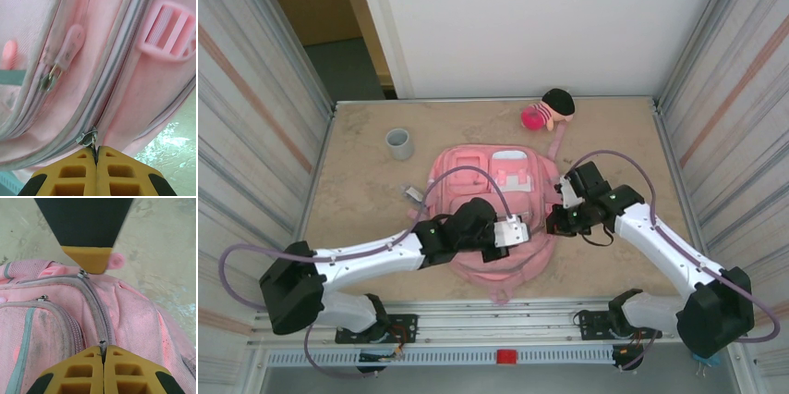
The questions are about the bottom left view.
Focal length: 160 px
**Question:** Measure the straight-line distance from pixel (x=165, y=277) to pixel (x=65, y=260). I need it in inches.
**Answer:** 7.7

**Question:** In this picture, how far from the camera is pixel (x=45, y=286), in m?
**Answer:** 0.165

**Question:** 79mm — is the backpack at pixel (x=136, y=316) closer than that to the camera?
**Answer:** no

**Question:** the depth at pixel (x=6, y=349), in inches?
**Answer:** 5.7

